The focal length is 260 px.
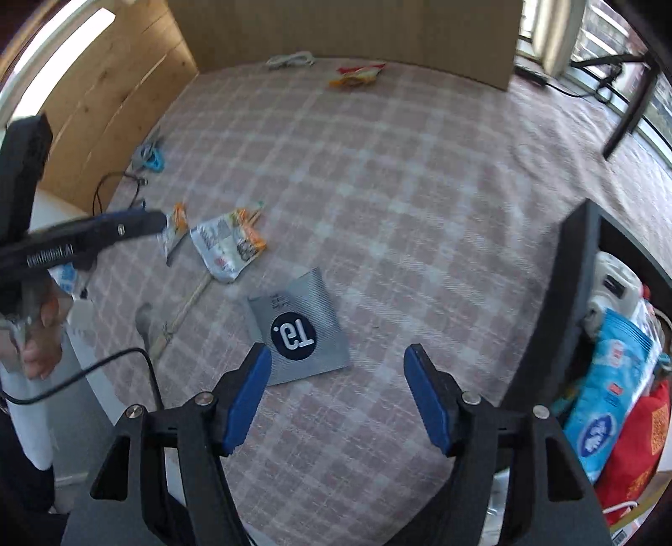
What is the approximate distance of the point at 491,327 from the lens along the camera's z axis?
0.550 ft

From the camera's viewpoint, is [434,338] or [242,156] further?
[242,156]

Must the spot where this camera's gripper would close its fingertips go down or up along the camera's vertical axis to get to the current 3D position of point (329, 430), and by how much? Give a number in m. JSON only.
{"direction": "down", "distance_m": 0.082}

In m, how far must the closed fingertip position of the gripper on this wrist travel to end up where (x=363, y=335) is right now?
0.063

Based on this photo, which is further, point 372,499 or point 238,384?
point 372,499

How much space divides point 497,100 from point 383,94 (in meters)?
0.139

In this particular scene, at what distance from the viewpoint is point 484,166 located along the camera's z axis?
19.7 centimetres

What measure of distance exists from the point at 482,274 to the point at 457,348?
61 millimetres

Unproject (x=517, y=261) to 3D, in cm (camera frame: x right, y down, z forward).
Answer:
(14.6, -1.4, 17.3)

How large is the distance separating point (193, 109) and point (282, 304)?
1.305 feet

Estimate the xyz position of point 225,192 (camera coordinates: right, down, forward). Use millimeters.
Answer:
(-123, -95, 256)

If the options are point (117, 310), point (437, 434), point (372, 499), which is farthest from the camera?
point (117, 310)

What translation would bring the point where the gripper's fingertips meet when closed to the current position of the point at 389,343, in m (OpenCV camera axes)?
(0.037, 0.011, 0.054)

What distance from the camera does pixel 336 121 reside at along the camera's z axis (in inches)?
9.62

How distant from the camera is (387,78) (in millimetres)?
246

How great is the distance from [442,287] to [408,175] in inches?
4.07

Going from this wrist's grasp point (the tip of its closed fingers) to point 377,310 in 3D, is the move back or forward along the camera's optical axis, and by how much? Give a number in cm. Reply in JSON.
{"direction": "forward", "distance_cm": 6.2}

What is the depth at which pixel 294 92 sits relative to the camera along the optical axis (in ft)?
0.897

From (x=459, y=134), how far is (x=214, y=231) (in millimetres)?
266

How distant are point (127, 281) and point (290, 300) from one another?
26.1 centimetres

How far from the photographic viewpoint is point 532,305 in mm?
161

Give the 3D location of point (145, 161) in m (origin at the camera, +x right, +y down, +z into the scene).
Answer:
(-0.329, -0.200, 0.320)

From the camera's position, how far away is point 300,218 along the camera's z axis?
0.738 ft

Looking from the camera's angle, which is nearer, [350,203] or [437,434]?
[437,434]

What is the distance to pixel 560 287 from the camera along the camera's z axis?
0.499 ft

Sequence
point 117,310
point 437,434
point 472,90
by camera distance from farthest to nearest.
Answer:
point 117,310
point 472,90
point 437,434

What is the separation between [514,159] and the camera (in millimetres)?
191
